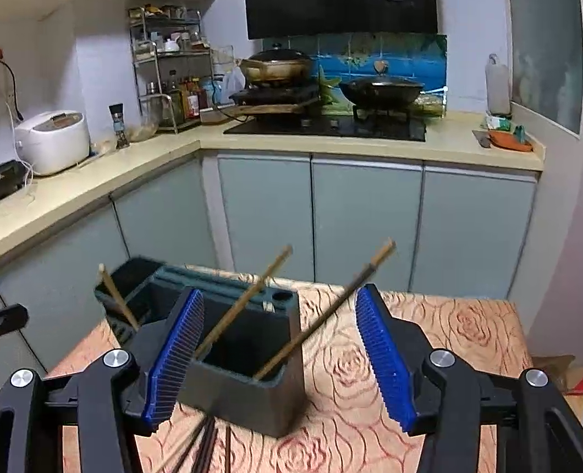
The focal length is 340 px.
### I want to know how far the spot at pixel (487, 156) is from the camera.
33.9 in

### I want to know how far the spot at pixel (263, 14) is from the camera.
50.2 in

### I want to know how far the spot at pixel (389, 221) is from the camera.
42.6 in

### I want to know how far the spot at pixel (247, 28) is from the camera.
52.5 in

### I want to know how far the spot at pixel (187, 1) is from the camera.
51.8 in

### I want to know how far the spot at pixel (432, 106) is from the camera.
52.3 in

